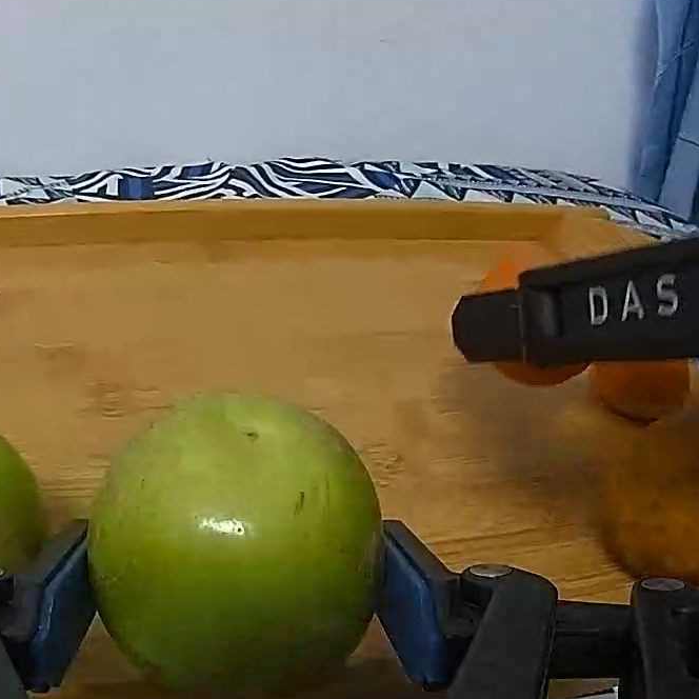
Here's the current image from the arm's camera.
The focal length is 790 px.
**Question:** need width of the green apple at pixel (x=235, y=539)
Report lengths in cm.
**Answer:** 4.8 cm or so.

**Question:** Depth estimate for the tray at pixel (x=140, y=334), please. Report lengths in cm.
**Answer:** Maybe 28.8 cm.

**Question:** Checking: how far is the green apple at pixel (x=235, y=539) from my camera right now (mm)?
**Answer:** I'd estimate 114 mm.

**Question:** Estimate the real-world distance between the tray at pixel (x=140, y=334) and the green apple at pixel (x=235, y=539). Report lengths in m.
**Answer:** Looks like 0.181 m.

